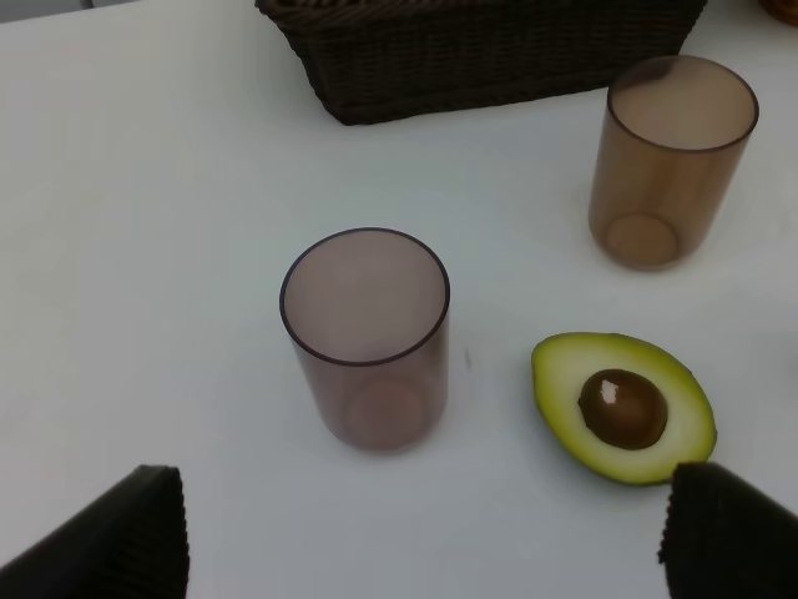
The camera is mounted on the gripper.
**Question:** gripper aperture needed for the halved avocado at pixel (622, 404)? Tell me briefly.
**Answer:** I'd estimate 7.6 cm.

**Question:** The brownish cup at pixel (364, 338) vs the halved avocado at pixel (622, 404), which is nearer the lens? Tell me briefly.
**Answer:** The halved avocado sits closer.

